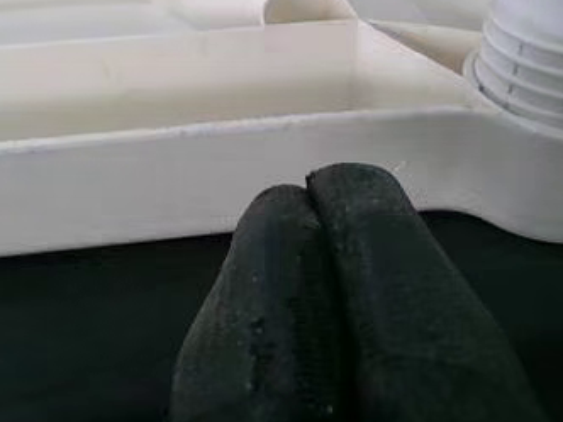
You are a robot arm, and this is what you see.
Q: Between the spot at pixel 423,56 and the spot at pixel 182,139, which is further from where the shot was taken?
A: the spot at pixel 423,56
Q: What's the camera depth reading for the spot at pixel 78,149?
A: 15.8 centimeters
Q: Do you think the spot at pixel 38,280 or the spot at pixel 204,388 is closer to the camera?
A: the spot at pixel 204,388
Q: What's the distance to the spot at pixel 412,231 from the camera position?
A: 7.7 centimeters
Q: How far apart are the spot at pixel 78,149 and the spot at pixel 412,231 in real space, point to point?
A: 10.3 centimeters
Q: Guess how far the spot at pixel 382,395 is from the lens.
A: 6.1 centimeters
